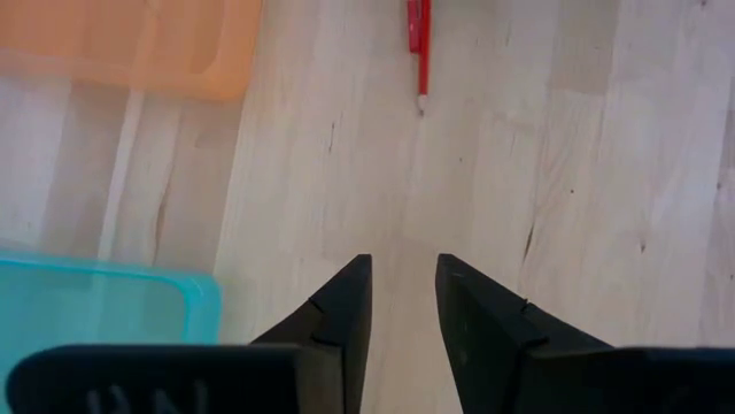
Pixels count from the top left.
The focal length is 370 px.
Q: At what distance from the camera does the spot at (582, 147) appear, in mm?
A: 291mm
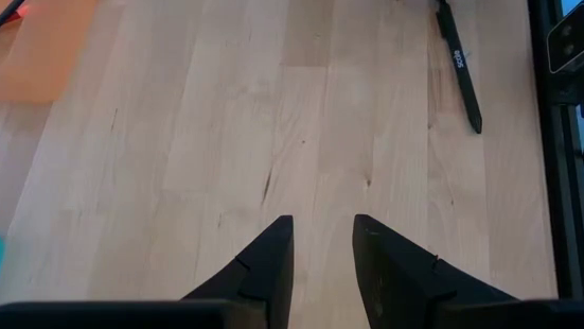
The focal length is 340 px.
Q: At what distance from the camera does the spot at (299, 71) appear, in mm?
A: 340mm
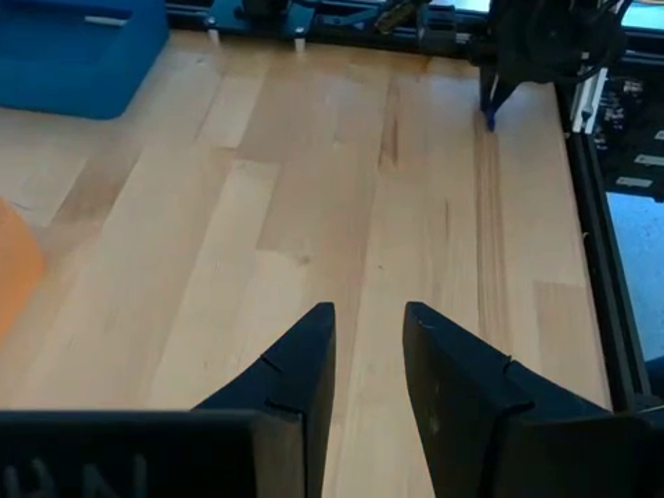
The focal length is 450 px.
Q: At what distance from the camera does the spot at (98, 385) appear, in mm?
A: 318mm
